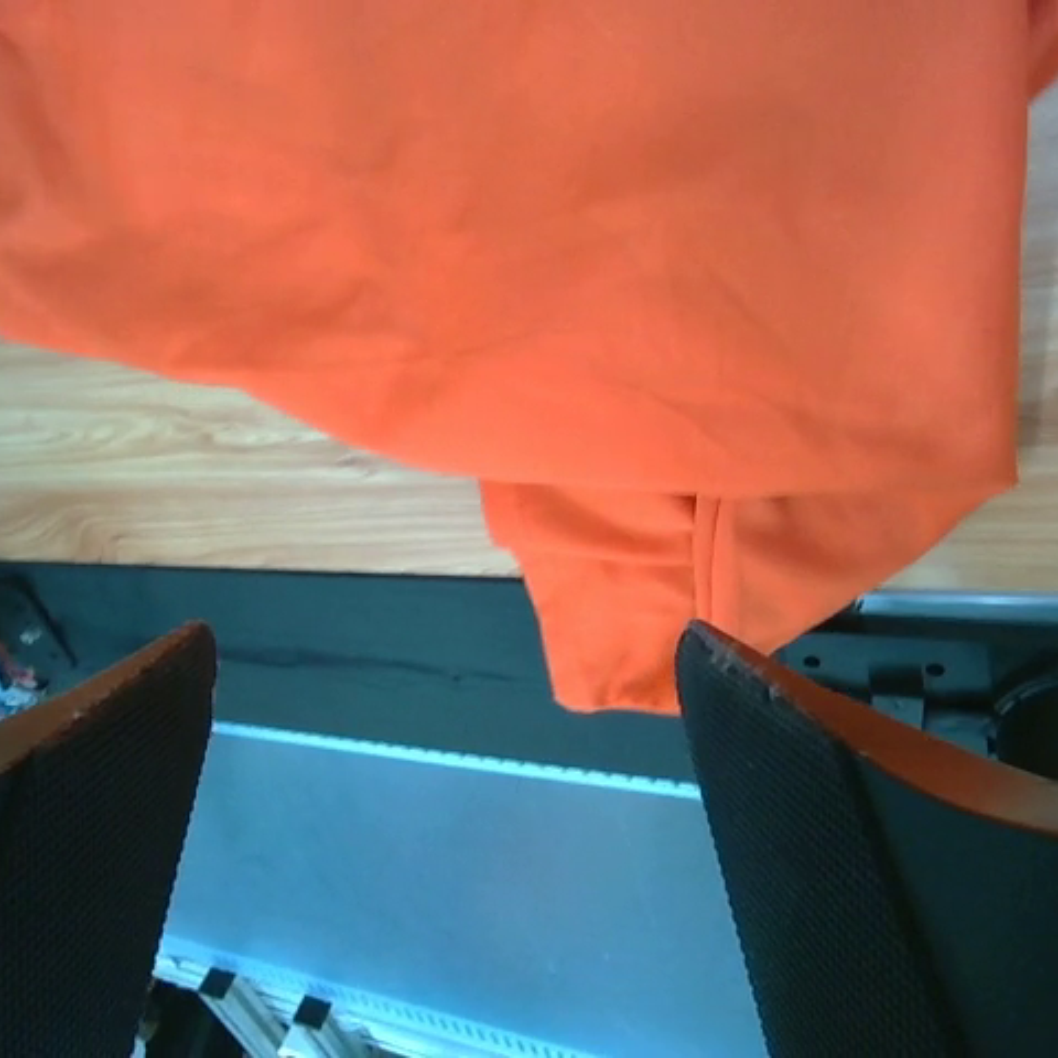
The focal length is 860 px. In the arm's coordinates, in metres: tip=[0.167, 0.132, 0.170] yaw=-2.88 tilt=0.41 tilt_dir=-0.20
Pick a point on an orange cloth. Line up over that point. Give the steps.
Orange cloth: pixel (655, 265)
Spot straight below the gripper: (620, 319)
Offset right in the image ≈ 0.008 m
Offset up in the image ≈ 0.017 m
Image right, in the arm's axes = (cos(yaw), sin(yaw)) = (cos(-2.88), sin(-2.88)) = (-0.966, -0.259)
Image up, in the arm's axes = (-sin(yaw), cos(yaw)) = (0.259, -0.966)
Move = offset right × image right + offset up × image up = 0.008 × (-0.966, -0.259) + 0.017 × (0.259, -0.966) = (-0.003, -0.018) m
Goal = tip + move = (0.167, 0.132) + (-0.003, -0.018) = (0.164, 0.114) m
Length of the move = √((-0.003)² + (-0.018)²) = 0.018 m
Lined up already (within 0.02 m)? 0.018 < 0.02, so yes
